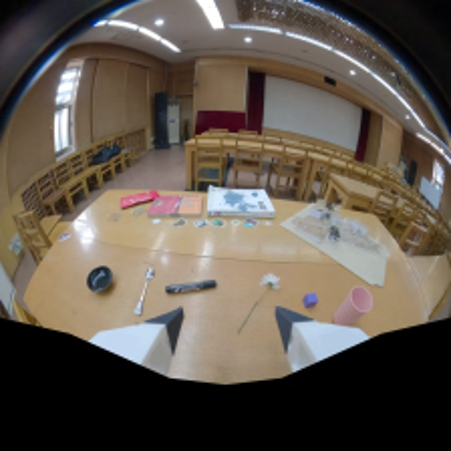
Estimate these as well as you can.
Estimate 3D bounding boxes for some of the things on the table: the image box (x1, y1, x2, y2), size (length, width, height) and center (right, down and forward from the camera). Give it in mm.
1. purple cube: [304, 292, 318, 308]; [37, 28, 24]; [231, 206, 404] mm
2. black bowl: [87, 266, 113, 292]; [90, 84, 25]; [-374, 161, 406] mm
3. black marker: [165, 280, 217, 294]; [130, 21, 18]; [-91, 163, 436] mm

